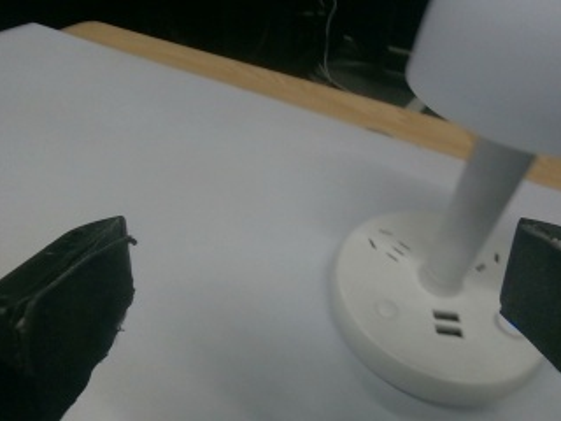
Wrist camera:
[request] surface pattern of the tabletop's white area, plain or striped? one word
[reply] Plain
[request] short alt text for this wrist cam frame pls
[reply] White lamp between dark gripper fingers
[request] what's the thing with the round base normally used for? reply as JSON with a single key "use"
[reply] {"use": "lighting a desk or table"}
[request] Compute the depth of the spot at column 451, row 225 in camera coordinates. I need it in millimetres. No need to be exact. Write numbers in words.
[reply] One hundred eighty-two millimetres.
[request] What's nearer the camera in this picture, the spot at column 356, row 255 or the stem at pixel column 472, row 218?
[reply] The stem at pixel column 472, row 218.
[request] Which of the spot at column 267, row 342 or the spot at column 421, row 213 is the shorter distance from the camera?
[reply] The spot at column 267, row 342.
